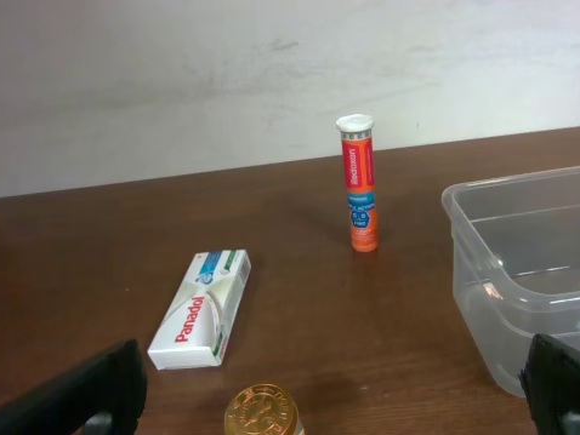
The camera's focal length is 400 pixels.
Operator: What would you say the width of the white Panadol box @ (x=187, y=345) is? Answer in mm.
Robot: 55 millimetres
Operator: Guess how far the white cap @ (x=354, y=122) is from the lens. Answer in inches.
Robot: 13.4 inches
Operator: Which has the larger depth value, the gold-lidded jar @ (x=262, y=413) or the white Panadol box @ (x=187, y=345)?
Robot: The white Panadol box
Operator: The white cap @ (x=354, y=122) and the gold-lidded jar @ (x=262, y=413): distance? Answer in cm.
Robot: 23.4 centimetres
